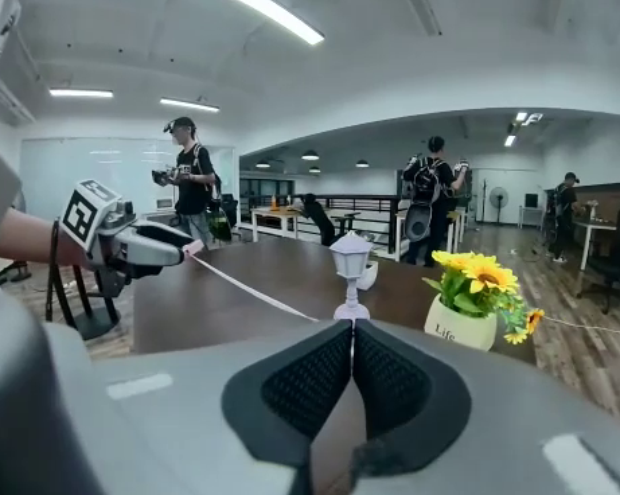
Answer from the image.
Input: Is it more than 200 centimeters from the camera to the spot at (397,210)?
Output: yep
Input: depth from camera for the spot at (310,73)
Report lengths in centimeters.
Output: It's about 300.7 centimeters away.
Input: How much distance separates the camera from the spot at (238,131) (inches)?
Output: Estimated at 201.3 inches.
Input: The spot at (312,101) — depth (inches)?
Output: I'd say 125.6 inches.
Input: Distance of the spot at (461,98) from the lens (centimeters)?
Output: It's roughly 157.2 centimeters from the lens.
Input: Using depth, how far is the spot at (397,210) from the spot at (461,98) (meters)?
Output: Approximately 1.771 meters.
